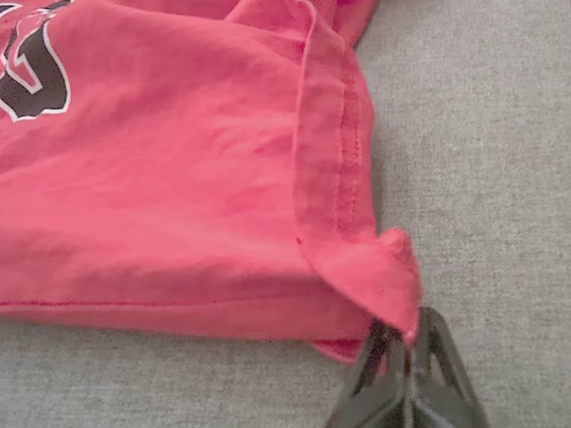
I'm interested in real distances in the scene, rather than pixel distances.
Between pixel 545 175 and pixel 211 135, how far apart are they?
0.333 feet

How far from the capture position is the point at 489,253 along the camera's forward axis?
122 mm

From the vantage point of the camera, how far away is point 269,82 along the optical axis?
0.165 meters

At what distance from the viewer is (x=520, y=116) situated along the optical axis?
0.156 m

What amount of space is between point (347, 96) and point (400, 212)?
3.6cm

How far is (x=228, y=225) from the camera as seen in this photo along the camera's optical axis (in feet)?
0.467

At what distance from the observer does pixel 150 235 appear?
14.0 cm

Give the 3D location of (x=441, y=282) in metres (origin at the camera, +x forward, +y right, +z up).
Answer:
(0.121, 0.039, -0.017)

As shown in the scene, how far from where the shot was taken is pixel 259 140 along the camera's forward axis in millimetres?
154

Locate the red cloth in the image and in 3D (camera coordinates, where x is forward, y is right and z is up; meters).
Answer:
(386, 278), at (0.099, 0.020, -0.013)

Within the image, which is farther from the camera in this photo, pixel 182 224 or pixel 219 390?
pixel 182 224

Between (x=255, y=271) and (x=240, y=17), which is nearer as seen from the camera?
(x=255, y=271)

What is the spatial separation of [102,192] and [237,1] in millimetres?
92

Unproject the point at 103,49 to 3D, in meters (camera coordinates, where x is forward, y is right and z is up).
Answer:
(0.196, -0.060, 0.055)

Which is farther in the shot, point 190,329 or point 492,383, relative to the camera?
point 190,329

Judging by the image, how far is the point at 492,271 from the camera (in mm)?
119

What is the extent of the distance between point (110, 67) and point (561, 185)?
0.155m

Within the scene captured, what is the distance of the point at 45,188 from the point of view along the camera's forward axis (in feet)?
0.620
